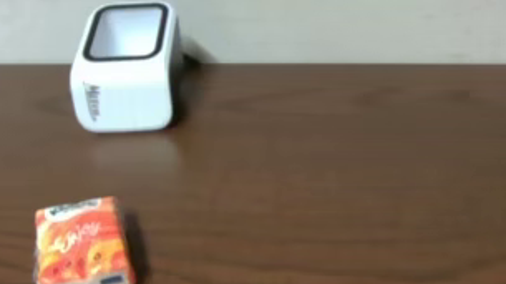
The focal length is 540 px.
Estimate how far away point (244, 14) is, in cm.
58.9
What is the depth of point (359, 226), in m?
0.370
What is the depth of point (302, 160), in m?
0.446
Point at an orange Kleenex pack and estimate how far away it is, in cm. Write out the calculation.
Location: (83, 271)
Endpoints: (36, 263), (124, 245)
Span in the image = √((124 − 36)² + (263 − 245)²) = 90 px
Real span ≈ 5.0 cm
Distance = focal length × real span / span in the image = 540 × 5.0 / 90 = 30.0 cm
